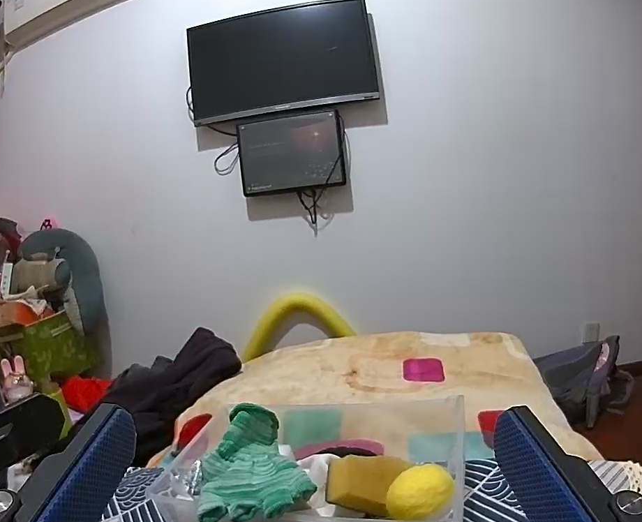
### 100 cm — is pixel <586, 429> closer than that to the camera? True or false?
False

### At which pixel can you see a green striped knit cloth, and how far away, in centimetres? Write NOT_FOUND for anything that's not in the picture.
<251, 475>, 28 cm

### What distance separates pixel <535, 169> from the camera?
~153 cm

### I need the actual distance from the yellow soft ball located at <420, 493> to pixel <495, 43>, not the on-screen one. Write NOT_FOUND for anything that's not in the picture.
~171 cm

### Find the distance between the yellow-brown sponge and the camera. Write NOT_FOUND for anything that's not in the picture.
~27 cm

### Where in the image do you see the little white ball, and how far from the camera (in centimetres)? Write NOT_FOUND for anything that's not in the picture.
NOT_FOUND

